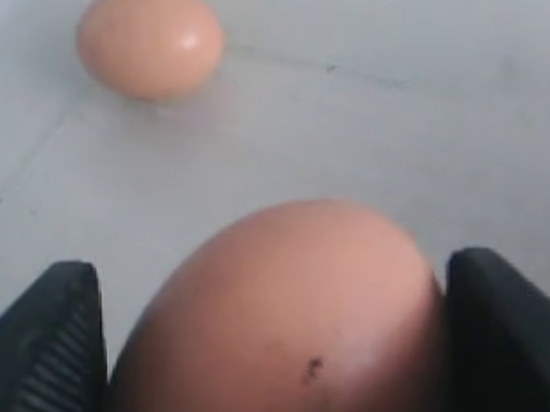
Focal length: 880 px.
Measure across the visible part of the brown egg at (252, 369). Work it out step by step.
Actual span ≈ 4.0 cm
Edge pixels: (116, 369), (447, 369)
Apparent span = 447 − 116 = 331 px
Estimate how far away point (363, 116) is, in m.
0.32
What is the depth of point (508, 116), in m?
0.30
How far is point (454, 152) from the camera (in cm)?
29.9
